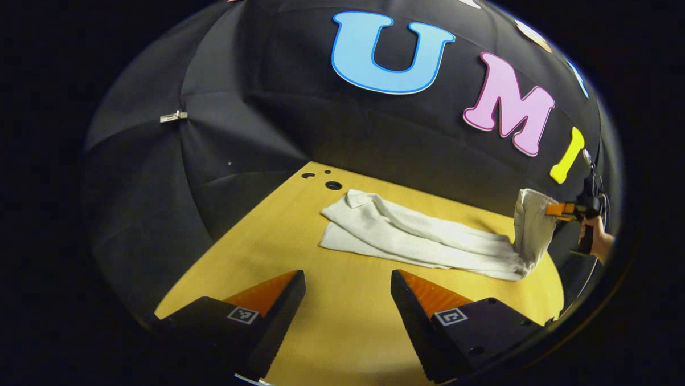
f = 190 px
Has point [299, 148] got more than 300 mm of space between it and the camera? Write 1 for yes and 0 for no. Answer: 1
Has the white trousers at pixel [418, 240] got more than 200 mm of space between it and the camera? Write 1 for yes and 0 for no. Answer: 1
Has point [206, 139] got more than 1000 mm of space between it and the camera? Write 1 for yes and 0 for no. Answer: 0
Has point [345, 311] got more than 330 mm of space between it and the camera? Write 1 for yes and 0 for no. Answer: 0
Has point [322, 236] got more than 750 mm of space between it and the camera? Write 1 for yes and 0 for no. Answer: 0
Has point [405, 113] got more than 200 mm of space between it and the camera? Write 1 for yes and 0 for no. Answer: 1
